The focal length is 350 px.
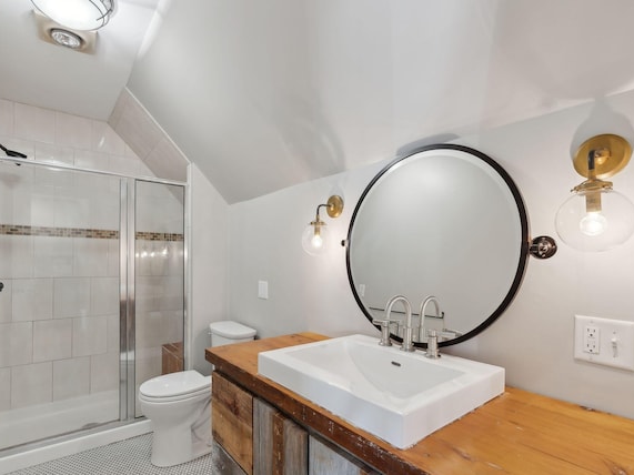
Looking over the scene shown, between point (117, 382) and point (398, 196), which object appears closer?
point (398, 196)

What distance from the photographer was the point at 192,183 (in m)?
2.55

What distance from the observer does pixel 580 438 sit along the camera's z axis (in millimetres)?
792

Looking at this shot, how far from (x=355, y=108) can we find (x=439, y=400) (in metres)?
1.08

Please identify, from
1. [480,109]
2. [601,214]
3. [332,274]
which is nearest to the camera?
[601,214]

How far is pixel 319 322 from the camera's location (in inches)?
72.4

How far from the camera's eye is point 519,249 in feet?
3.62

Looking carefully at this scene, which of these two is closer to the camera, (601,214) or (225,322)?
(601,214)

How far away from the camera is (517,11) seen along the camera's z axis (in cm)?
89

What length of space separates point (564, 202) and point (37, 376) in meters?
3.30

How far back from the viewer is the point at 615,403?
3.02 ft

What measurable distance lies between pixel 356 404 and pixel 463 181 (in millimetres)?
849

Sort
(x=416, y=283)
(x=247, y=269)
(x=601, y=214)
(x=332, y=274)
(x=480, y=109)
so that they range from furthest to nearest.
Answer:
(x=247, y=269) > (x=332, y=274) > (x=416, y=283) > (x=480, y=109) > (x=601, y=214)

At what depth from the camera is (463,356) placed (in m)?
1.23

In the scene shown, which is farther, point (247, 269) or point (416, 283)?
point (247, 269)

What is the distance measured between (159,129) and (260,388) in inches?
82.9

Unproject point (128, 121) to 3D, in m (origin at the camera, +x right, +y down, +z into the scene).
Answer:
(-1.48, -0.91, 2.69)

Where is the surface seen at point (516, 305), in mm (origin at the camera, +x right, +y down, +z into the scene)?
(630, 216, 1107)

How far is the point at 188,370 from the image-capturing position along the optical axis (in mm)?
2510

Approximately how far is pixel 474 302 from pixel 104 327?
266 cm

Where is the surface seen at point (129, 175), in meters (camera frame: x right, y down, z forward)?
(-1.34, -0.44, 2.45)

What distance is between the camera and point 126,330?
2527 mm

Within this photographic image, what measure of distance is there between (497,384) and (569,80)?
87cm
